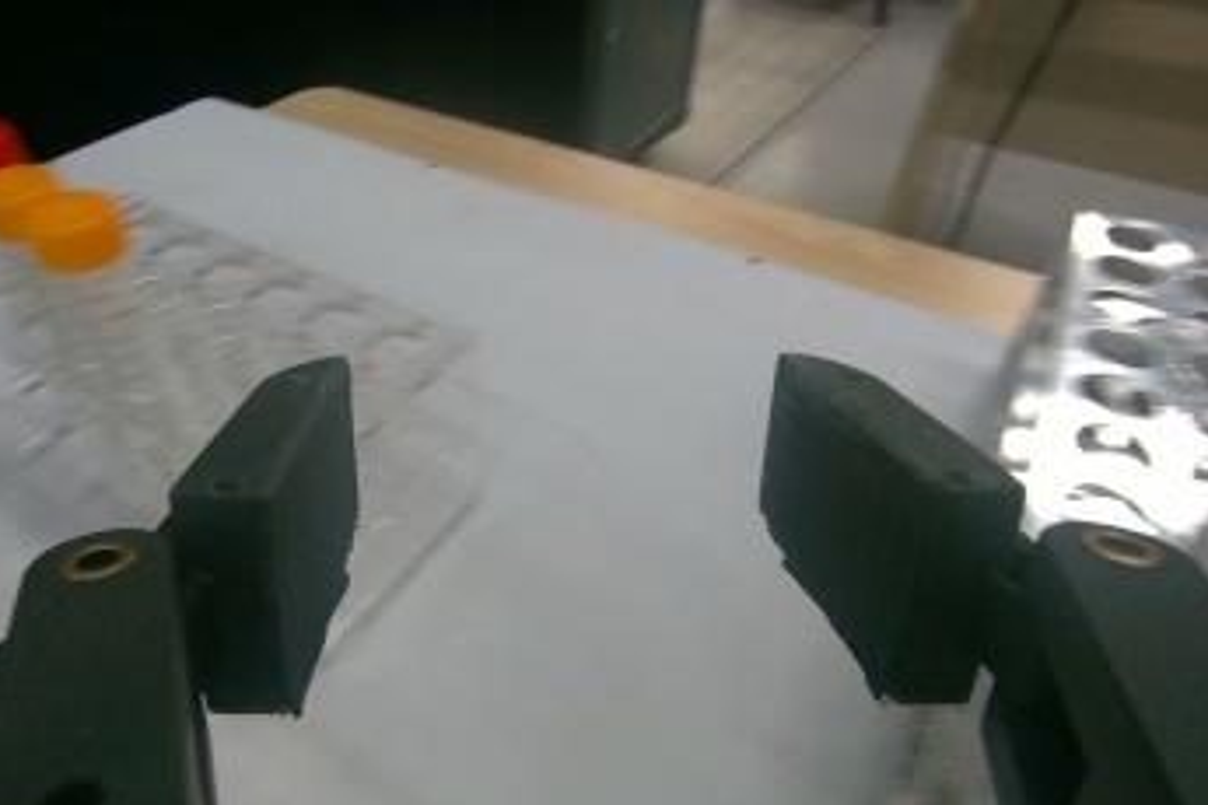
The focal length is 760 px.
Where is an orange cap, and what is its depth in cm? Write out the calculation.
Location: (71, 225)
Edges: (73, 194), (73, 271)
Size in the image = 271 - 194 = 77 px
Actual size ≈ 1.8 cm
Distance from the camera = focal length · actual size / size in the image = 760 · 1.8 / 77 = 17.8 cm
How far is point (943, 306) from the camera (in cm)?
38.6
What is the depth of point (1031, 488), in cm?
17.5
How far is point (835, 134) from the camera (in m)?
2.15
